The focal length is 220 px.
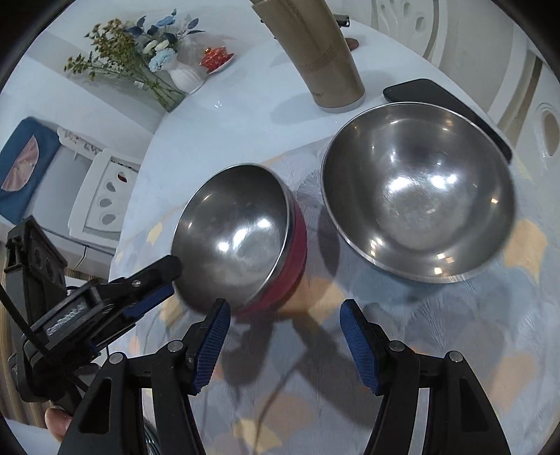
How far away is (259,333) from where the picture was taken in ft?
0.588

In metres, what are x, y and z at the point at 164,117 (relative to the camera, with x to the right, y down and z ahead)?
(-0.464, -0.516, 0.651)

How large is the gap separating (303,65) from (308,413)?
33.4 centimetres

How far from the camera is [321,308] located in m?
0.160

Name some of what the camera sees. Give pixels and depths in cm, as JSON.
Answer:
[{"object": "blue bowl", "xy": [417, 207], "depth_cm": 12.0}]

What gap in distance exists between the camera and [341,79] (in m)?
0.179

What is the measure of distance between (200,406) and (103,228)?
0.620 meters

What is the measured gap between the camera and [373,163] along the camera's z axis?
12.5 cm

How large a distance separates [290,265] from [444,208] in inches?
4.20

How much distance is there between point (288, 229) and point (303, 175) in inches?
4.03

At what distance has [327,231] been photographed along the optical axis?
0.574 ft

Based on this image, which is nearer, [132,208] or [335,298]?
[335,298]

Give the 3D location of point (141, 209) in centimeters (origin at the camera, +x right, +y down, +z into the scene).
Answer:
(-32.8, -9.0, 42.4)

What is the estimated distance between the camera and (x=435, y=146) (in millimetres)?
102

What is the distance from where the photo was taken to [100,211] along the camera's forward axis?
0.510m

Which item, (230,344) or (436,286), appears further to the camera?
(230,344)

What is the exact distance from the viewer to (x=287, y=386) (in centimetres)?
15.1

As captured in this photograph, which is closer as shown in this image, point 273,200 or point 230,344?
point 273,200
